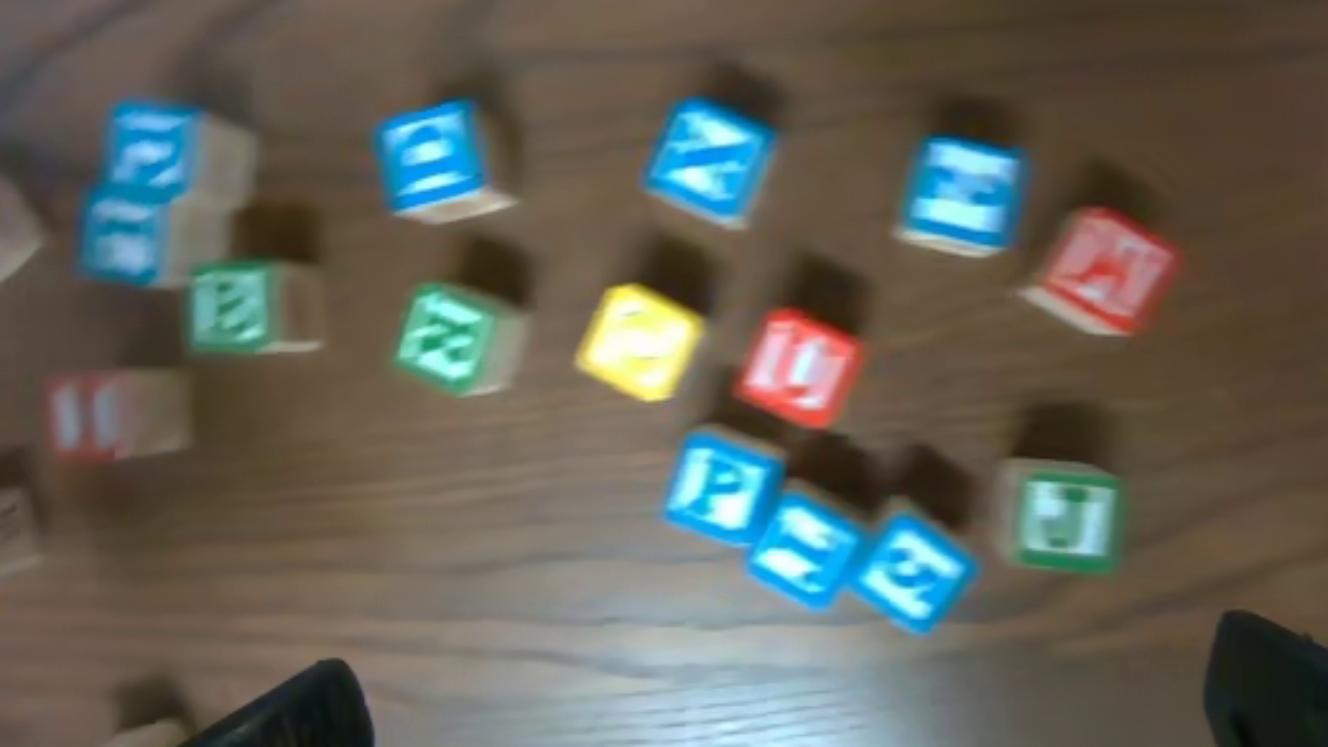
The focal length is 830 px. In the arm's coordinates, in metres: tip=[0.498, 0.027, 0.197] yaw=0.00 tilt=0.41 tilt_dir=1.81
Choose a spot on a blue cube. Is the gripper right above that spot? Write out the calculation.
Blue cube: at (967, 182)
Going straight down, the gripper lands at: (817, 498)
Offset right in the picture ~ 0.045 m
Offset up in the picture ~ 0.099 m
Picture right, in the arm's axes = (cos(yaw), sin(yaw)) = (cos(0.00), sin(0.00)) = (1.000, 0.000)
Picture up, in the arm's axes = (-sin(yaw), cos(yaw)) = (0.000, 1.000)
Move = offset right * picture right + offset up * picture up = 0.045 * (1.000, 0.000) + 0.099 * (0.000, 1.000) = (0.045, 0.099) m
Target = tip + move = (0.498, 0.027) + (0.045, 0.099) = (0.543, 0.126) m
Length of the move = sqrt(0.045**2 + 0.099**2) = 0.109 m
Lined up (within 0.02 m)? 0.109 >= 0.02, so no
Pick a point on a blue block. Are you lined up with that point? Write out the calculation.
Blue block: at (725, 483)
Going straight down, the gripper lands at: (817, 498)
Offset right in the picture ~ -0.029 m
Offset up in the picture ~ 0.005 m
Picture right, in the arm's axes = (cos(yaw), sin(yaw)) = (cos(0.00), sin(0.00)) = (1.000, 0.000)
Picture up, in the arm's axes = (-sin(yaw), cos(yaw)) = (0.000, 1.000)
Move = offset right * picture right + offset up * picture up = -0.029 * (1.000, 0.000) + 0.005 * (0.000, 1.000) = (-0.029, 0.005) m
Target = tip + move = (0.498, 0.027) + (-0.029, 0.005) = (0.469, 0.032) m
Length of the move = sqrt((-0.029)**2 + 0.005**2) = 0.029 m
Lined up (within 0.02 m)? 0.029 >= 0.02, so no
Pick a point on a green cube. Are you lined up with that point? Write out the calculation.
Green cube: at (457, 353)
Going straight down, the gripper lands at: (817, 498)
Offset right in the picture ~ -0.120 m
Offset up in the picture ~ 0.046 m
Picture right, in the arm's axes = (cos(yaw), sin(yaw)) = (cos(0.00), sin(0.00)) = (1.000, 0.000)
Picture up, in the arm's axes = (-sin(yaw), cos(yaw)) = (0.000, 1.000)
Move = offset right * picture right + offset up * picture up = -0.120 * (1.000, 0.000) + 0.046 * (0.000, 1.000) = (-0.120, 0.046) m
Target = tip + move = (0.498, 0.027) + (-0.120, 0.046) = (0.378, 0.073) m
Length of the move = sqrt((-0.120)**2 + 0.046**2) = 0.129 m
Lined up (within 0.02 m)? 0.129 >= 0.02, so no
